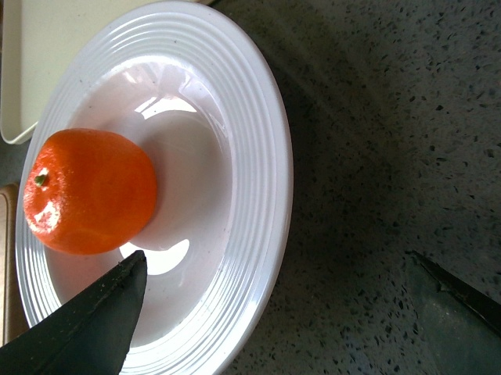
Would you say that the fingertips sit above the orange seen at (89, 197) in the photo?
no
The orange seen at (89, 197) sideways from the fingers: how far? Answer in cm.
8.8 to the left
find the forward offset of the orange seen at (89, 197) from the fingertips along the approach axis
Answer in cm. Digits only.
5.6
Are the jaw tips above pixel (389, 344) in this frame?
yes
